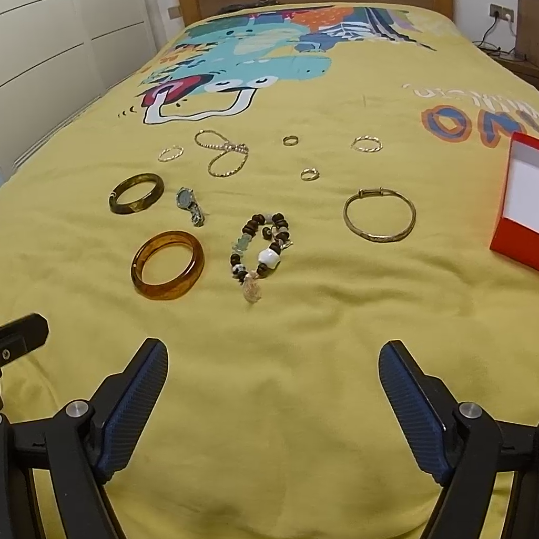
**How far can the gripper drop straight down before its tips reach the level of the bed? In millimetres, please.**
82mm

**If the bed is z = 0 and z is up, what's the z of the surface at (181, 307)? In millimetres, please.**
0mm

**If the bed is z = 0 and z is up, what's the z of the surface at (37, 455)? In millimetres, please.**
139mm

